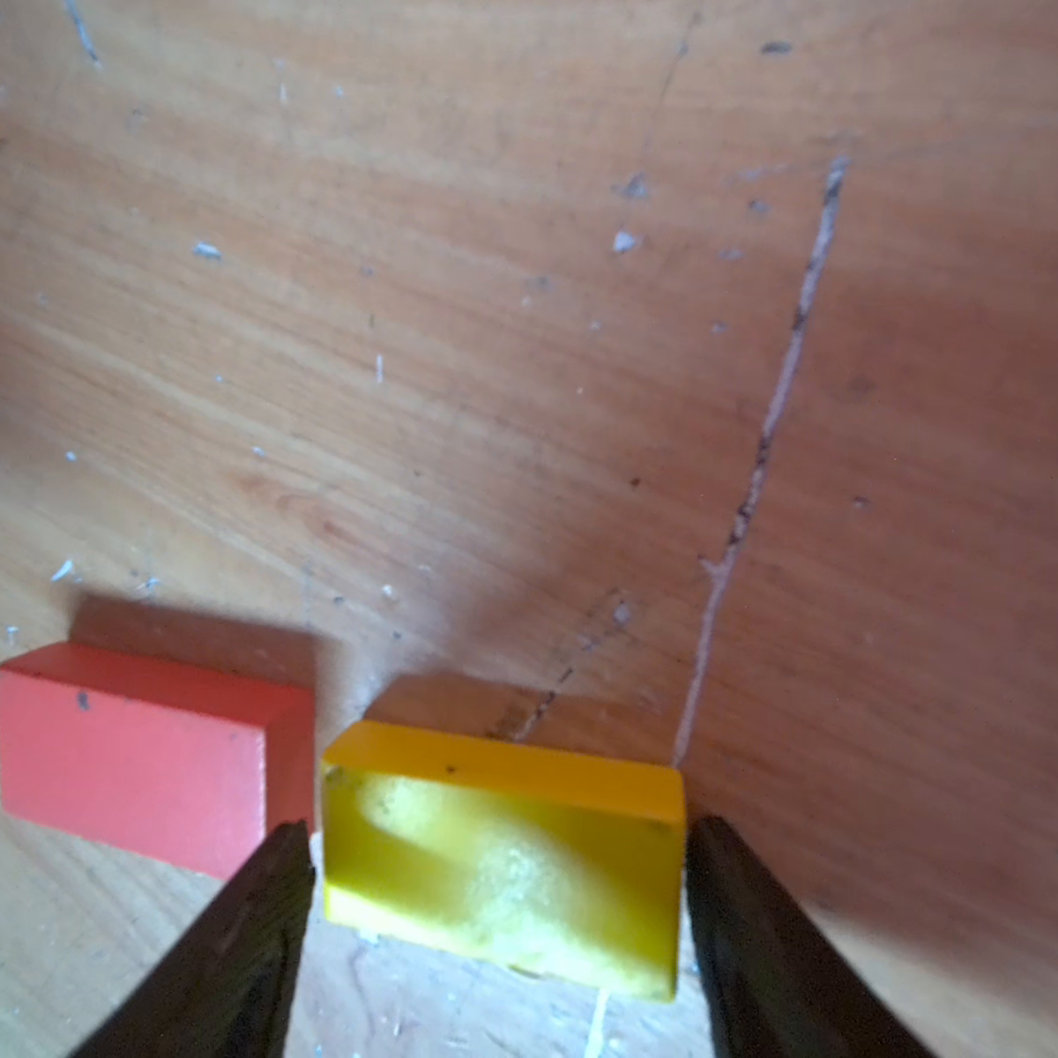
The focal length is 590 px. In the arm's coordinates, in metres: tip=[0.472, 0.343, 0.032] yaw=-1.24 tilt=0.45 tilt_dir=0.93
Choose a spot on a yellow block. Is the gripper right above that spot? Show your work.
Yellow block: at (496, 861)
Going straight down, the gripper lands at: (506, 857)
Offset right in the picture ≈ -0.001 m
Offset up in the picture ≈ 0.003 m
Picture right, in the arm's axes = (cos(yaw), sin(yaw)) = (cos(-1.24), sin(-1.24)) = (0.325, -0.946)
Picture up, in the arm's axes = (-sin(yaw), cos(yaw)) = (0.946, 0.325)
Move = offset right · picture right + offset up · picture up = -0.001 · (0.325, -0.946) + 0.003 · (0.946, 0.325) = (0.003, 0.002) m
Target = tip + move = (0.472, 0.343) + (0.003, 0.002) = (0.475, 0.345) m
Length of the move = √(0.003² + 0.002²) = 0.004 m
Lined up (within 0.02 m)? 0.004 < 0.02, so yes
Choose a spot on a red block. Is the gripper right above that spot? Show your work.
Red block: at (131, 741)
Going straight down, the gripper lands at: (506, 857)
Offset right in the picture ≈ -0.071 m
Offset up in the picture ≈ 0.011 m
Picture right, in the arm's axes = (cos(yaw), sin(yaw)) = (cos(-1.24), sin(-1.24)) = (0.325, -0.946)
Picture up, in the arm's axes = (-sin(yaw), cos(yaw)) = (0.946, 0.325)
Move = offset right · picture right + offset up · picture up = -0.071 · (0.325, -0.946) + 0.011 · (0.946, 0.325) = (-0.013, 0.071) m
Target = tip + move = (0.472, 0.343) + (-0.013, 0.071) = (0.459, 0.414) m
Length of the move = √((-0.013)² + 0.071²) = 0.072 m
Lined up (within 0.02 m)? 0.072 ≥ 0.02, so no
